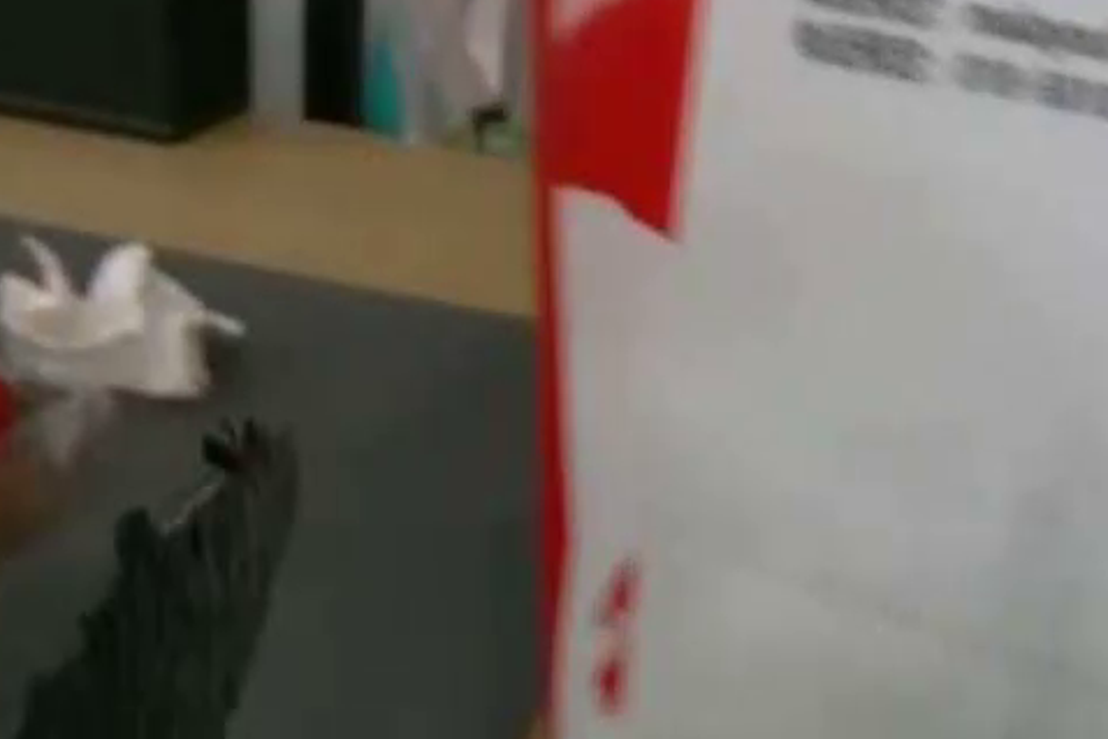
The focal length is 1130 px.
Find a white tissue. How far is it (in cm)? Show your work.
Position in the image: (133, 337)
Edge pixels: (110, 388), (127, 243)
Size in the image = √((127 − 110)² + (388 − 243)²) = 146 px
Real size ≈ 5.4 cm
Distance = focal length × real size / size in the image = 1130 × 5.4 / 146 = 41.8 cm
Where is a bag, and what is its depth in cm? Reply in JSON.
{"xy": [1106, 54], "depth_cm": 15.6}
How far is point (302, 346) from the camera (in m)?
0.485
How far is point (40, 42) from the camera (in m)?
0.682
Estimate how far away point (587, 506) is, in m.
0.199
